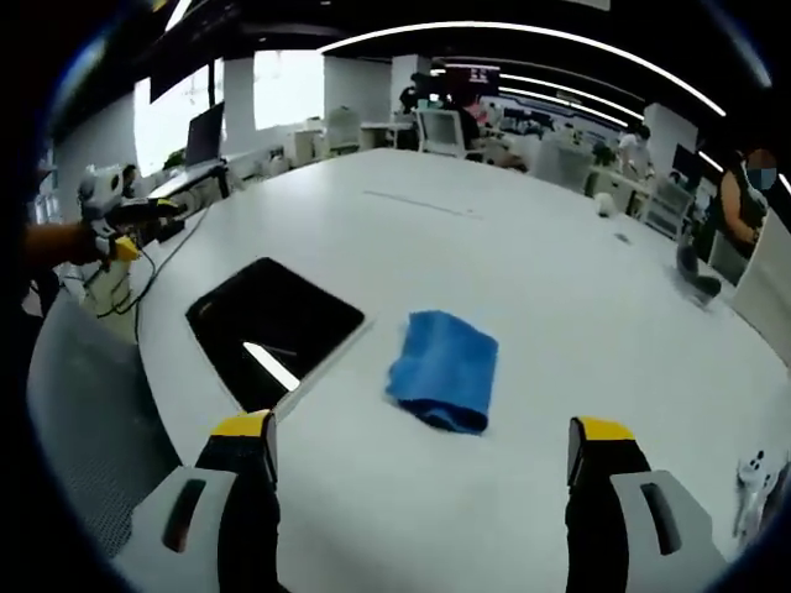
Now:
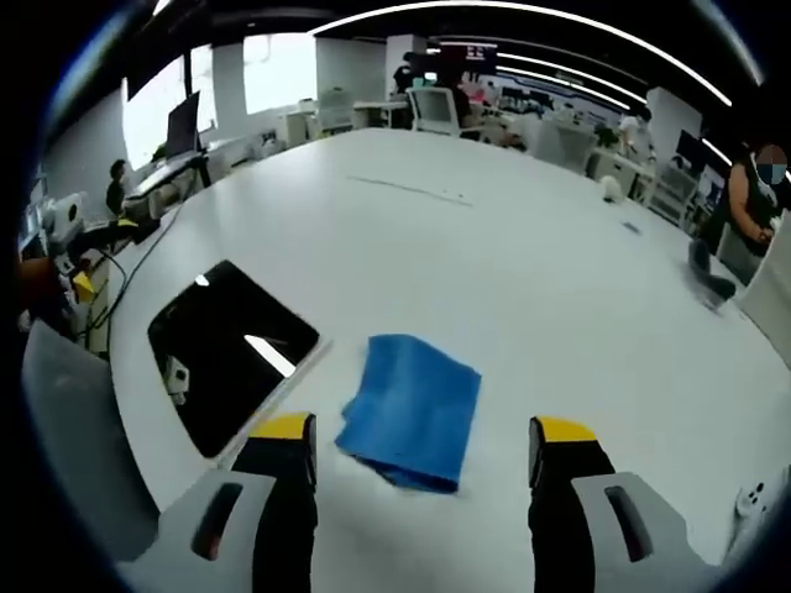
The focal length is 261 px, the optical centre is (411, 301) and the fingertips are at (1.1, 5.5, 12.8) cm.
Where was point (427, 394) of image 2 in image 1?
[459, 355]
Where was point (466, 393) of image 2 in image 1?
[488, 355]
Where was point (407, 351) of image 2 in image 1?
[441, 323]
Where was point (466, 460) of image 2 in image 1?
[492, 403]
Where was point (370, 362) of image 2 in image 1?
[410, 332]
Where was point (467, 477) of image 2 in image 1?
[492, 421]
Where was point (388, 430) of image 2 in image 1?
[428, 381]
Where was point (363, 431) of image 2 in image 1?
[408, 382]
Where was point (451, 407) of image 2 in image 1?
[477, 364]
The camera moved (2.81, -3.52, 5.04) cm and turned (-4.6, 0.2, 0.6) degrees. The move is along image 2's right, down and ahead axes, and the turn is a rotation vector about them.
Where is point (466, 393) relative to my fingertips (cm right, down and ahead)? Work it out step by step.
Match in image 1: (488, 355)
Lens distortion: small
Without the rotation = (488, 355) rotated by (4.6, -0.2, -0.6) degrees = (486, 333)
Parallax in y = 333 - 393 = -60 px
Pixels from centre = 333 - 301 = 32 px
Depth = (focal length * move down - pixels from centre * move ahead) / parallax = (261 * (-3.52) - 32 * 5.04) / (-60) = (-918.72 - 161.28) / (-60) = -1080 / (-60) = 18.0 cm
Right of the camera ≈ 4.0 cm
Down from the camera ≈ 6.7 cm
Offset = (right, down, depth) - fingertips = (4.0, 6.7, 18.0) - (1.1, 5.5, 12.8) = (2.9, 1.2, 5.2) cm
Would the fingertips close on that exact spot? no
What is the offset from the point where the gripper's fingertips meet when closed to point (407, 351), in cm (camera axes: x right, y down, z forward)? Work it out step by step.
Match in image 1: (441, 323)
Lens distortion: small
Without the rotation = (441, 323) rotated by (4.6, -0.2, -0.6) degrees = (440, 302)
Parallax in y = 302 - 351 = -49 px
Pixels from centre = 302 - 301 = 1 px
Depth = (focal length * move down - pixels from centre * move ahead) / parallax = (261 * (-3.52) - 1 * 5.04) / (-49) = (-918.72 - 5.04) / (-49) = -923.76 / (-49) = 18.9 cm
Right of the camera = (x - centre x) * depth / focal length = (407 - 411) * 18.9 / 261 = -0.3 cm
Down from the camera = (y - centre y) * depth / focal length = (351 - 301) * 18.9 / 261 = 3.6 cm
Offset = (right, down, depth) - fingertips = (-0.3, 3.6, 18.9) - (1.1, 5.5, 12.8) = (-1.4, -1.9, 6.1) cm
Would the fingertips close on that exact spot? no
